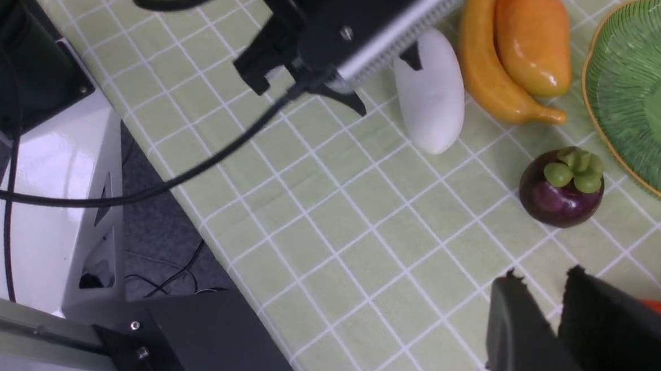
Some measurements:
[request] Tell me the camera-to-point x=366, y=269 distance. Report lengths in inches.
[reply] Its depth is about 17.0 inches.
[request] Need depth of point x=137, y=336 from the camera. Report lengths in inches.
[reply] Looks like 16.7 inches.
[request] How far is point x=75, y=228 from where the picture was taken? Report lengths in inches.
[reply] 21.0 inches or so.
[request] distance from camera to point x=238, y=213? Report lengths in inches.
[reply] About 18.1 inches from the camera.
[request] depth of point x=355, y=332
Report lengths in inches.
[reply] 16.2 inches, roughly.
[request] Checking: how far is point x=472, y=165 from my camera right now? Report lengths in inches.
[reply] Around 18.3 inches.
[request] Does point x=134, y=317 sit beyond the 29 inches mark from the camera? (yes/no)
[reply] no
